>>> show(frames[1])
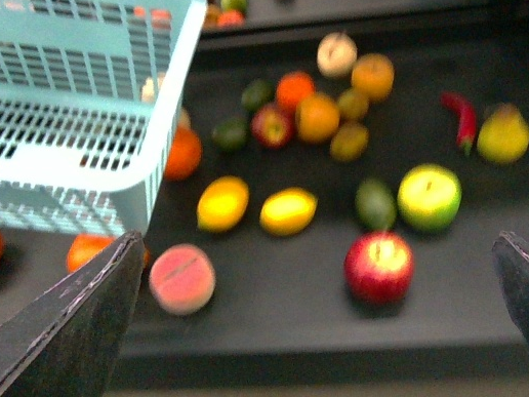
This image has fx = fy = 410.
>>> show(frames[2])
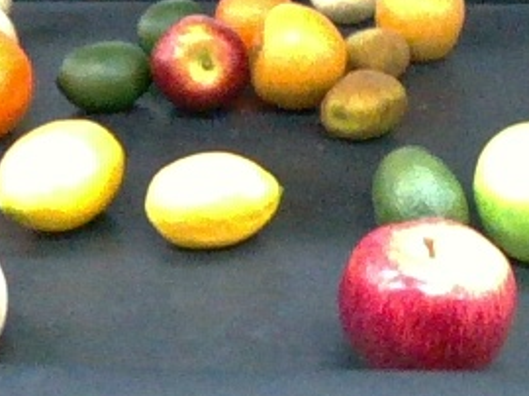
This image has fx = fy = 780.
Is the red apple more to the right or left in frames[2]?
right

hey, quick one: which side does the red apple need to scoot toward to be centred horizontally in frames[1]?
left

